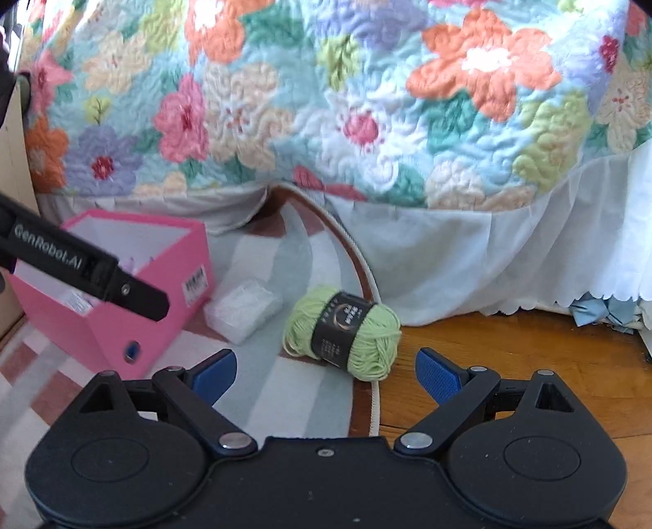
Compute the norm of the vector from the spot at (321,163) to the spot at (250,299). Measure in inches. ~7.4 inches
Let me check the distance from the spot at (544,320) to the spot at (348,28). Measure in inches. ~19.7 inches
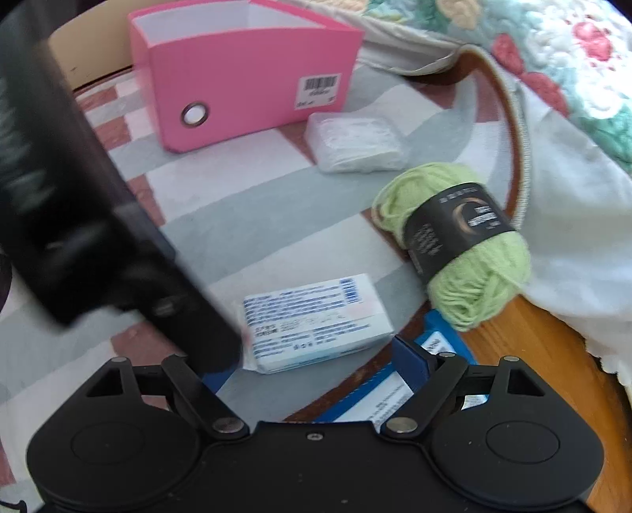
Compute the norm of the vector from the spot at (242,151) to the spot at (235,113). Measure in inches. ~1.5 inches
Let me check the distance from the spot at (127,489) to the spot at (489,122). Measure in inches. ~13.9 inches
